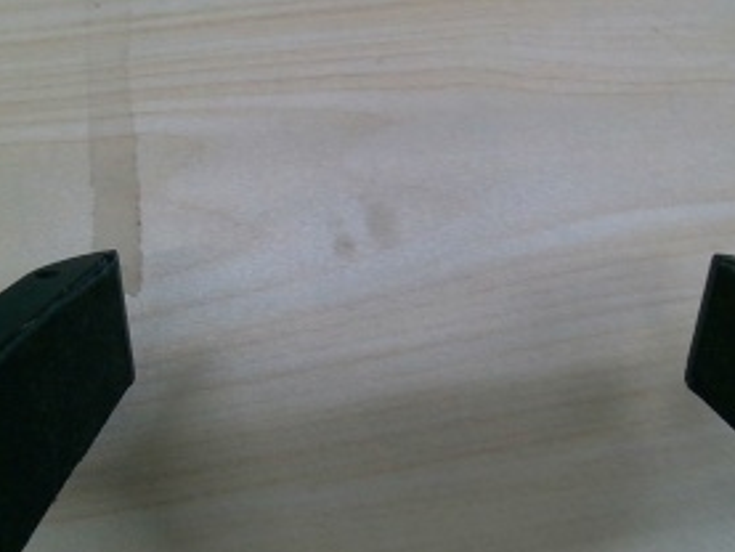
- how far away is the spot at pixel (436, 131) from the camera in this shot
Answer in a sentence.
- The z-distance from the camera to the spot at pixel (436, 131) is 12.4cm.
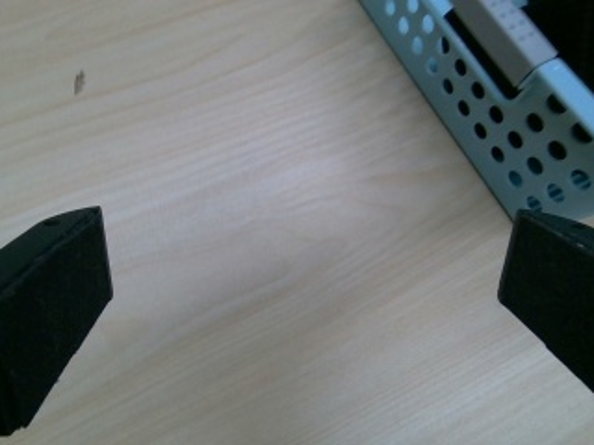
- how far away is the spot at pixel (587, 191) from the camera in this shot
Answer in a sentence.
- The z-distance from the camera to the spot at pixel (587, 191) is 17.0cm.
